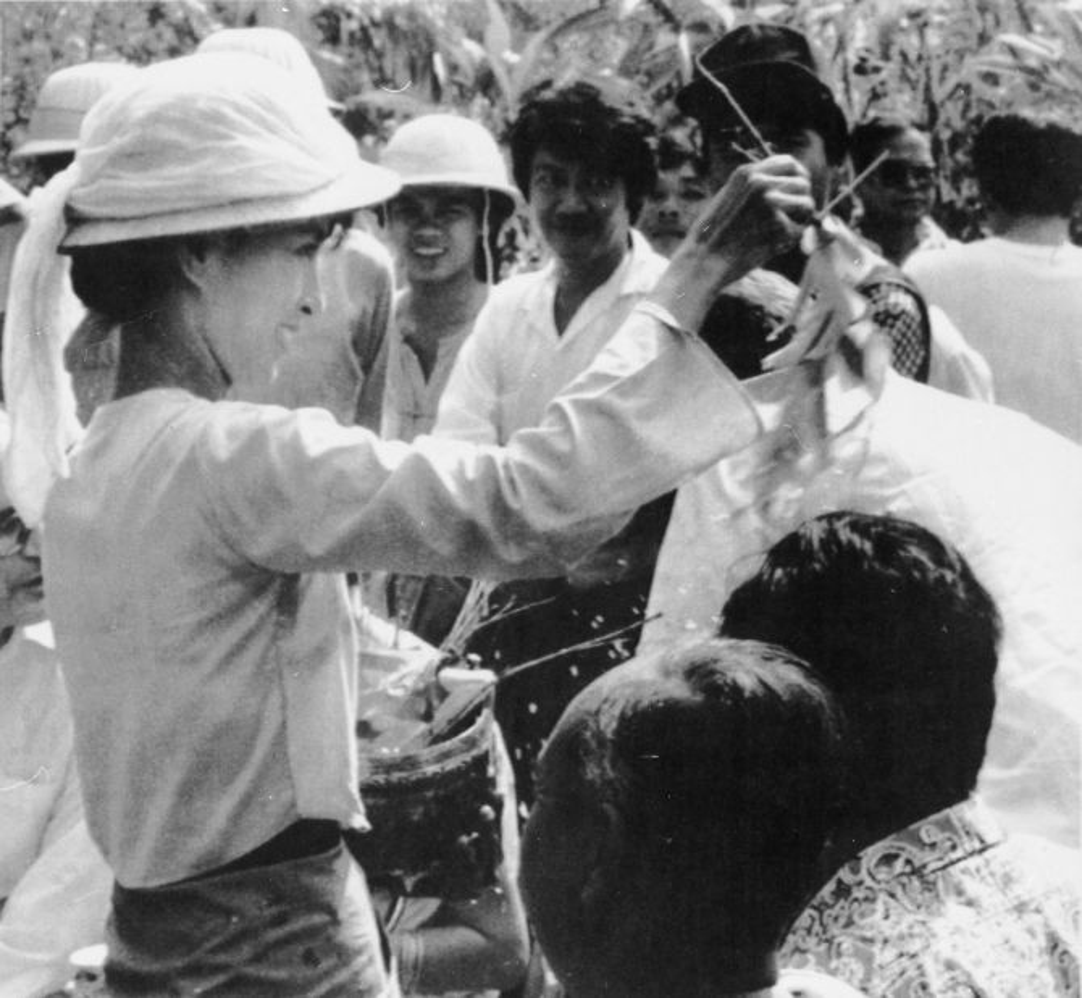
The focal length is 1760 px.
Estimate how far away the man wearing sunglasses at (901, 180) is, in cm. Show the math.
Endpoints: (871, 117), (901, 265)
True size ≈ 21.8 cm
Apparent size = √((901 − 871)² + (265 − 117)²) = 151 px
Distance = focal length × true size ÷ apparent size = 1760 × 21.8 ÷ 151 = 254.1 cm
